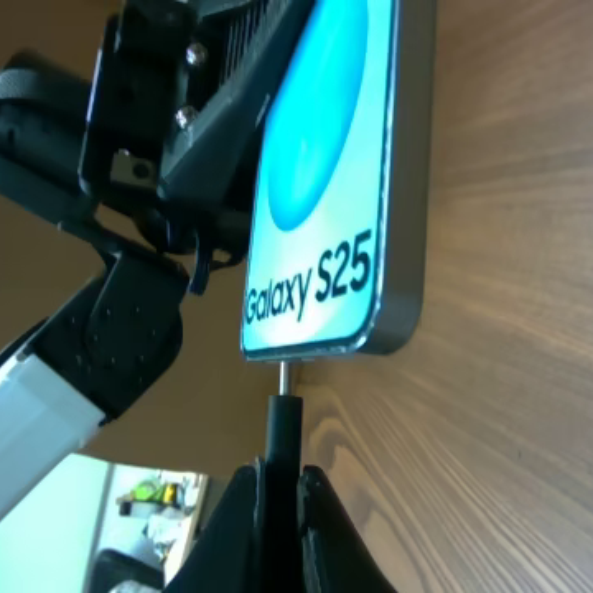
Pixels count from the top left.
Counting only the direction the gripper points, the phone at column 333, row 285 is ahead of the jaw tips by 5 millimetres.
